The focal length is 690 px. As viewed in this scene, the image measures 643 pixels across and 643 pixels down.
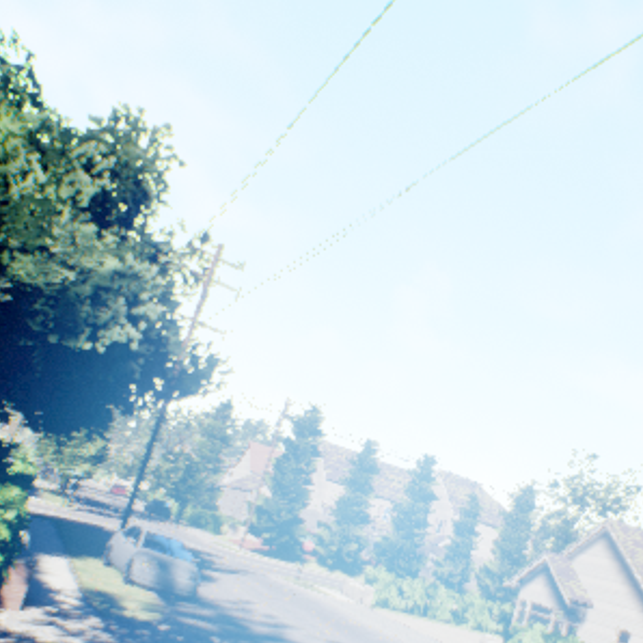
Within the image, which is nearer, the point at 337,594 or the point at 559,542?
the point at 337,594

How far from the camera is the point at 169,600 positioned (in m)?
19.2

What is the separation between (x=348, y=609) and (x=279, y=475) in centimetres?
2353

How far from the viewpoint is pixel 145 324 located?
19.9m

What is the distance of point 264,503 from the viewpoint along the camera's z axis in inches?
2036

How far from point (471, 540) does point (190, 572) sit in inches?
1688

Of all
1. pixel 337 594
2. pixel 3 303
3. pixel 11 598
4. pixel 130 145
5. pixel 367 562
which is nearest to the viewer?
pixel 11 598

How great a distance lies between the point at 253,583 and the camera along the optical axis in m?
29.5

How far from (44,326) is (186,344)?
22.0 ft

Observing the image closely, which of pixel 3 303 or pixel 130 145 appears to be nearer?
pixel 3 303

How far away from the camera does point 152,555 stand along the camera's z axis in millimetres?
19747

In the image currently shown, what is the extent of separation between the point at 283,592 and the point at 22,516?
57.0 ft

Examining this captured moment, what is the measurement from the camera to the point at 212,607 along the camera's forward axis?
65.7 ft

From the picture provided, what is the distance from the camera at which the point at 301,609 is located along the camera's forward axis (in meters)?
24.8

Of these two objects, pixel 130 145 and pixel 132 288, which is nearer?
pixel 132 288

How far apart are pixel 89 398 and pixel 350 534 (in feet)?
110

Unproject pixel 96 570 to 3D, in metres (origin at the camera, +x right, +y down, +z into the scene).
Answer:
(-6.57, 7.51, 20.70)

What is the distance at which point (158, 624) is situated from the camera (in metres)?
15.3

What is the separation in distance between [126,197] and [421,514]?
128 feet

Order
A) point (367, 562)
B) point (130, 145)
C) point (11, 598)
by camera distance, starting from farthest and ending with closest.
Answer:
point (367, 562), point (130, 145), point (11, 598)

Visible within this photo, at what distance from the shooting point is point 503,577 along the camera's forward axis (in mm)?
57541

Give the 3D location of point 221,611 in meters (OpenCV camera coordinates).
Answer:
(-2.92, 8.53, 19.61)

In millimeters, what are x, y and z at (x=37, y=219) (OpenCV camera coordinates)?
(-7340, -2382, 21053)
